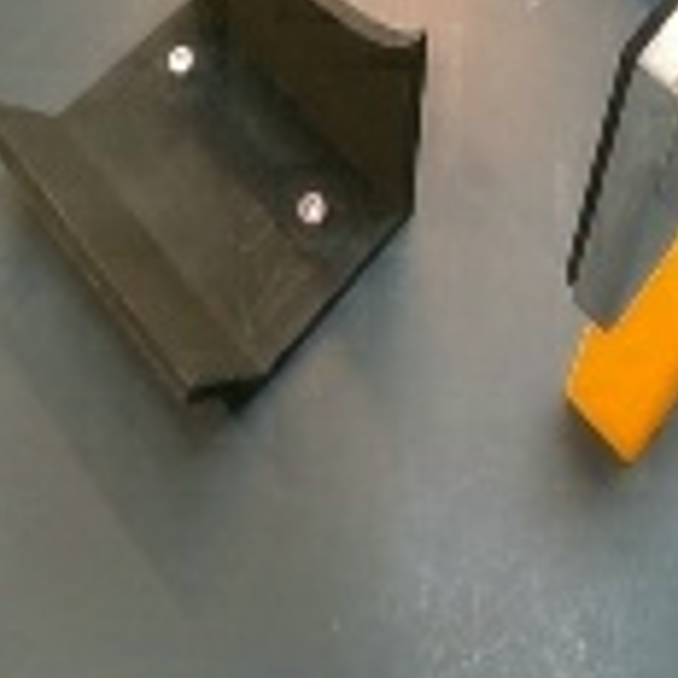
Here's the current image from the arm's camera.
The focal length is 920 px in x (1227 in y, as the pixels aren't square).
[request] How long would a straight line from the dark fixture located at x=207, y=195 to the point at x=417, y=616 be? Give it in mm.
[reply] 136mm.
